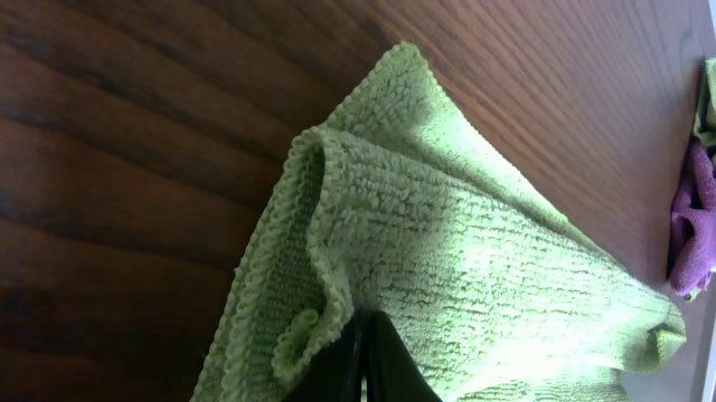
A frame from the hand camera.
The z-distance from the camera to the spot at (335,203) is 0.076 metres.
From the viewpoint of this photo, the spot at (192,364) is 0.074 metres away.
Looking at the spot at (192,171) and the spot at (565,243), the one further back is the spot at (565,243).
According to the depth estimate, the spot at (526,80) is 0.150 metres from the camera.
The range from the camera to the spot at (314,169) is 0.077 metres.
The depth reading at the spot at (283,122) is 0.081 metres.
